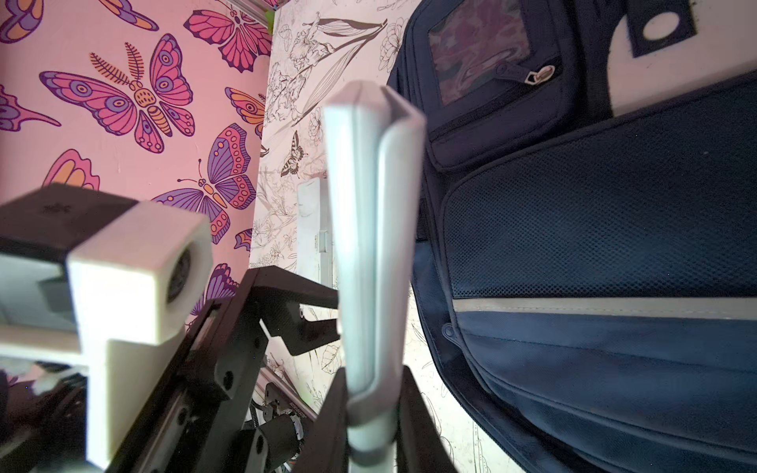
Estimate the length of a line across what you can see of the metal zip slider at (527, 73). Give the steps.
Physical span ≈ 4.4 cm
Opposite edges: (494, 71), (553, 76)
Span in the image = √((553 - 494)² + (76 - 71)²) = 59 px
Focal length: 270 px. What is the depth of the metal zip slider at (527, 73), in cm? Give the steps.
Depth = focal length × physical span / span in the image = 270 × 4.4 / 59 = 20.1 cm
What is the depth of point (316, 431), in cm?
6.7
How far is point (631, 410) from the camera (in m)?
0.141
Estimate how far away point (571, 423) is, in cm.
16.8
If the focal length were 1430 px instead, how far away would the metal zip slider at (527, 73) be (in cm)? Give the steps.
Depth = focal length × physical span / span in the image = 1430 × 4.4 / 59 = 106.6 cm
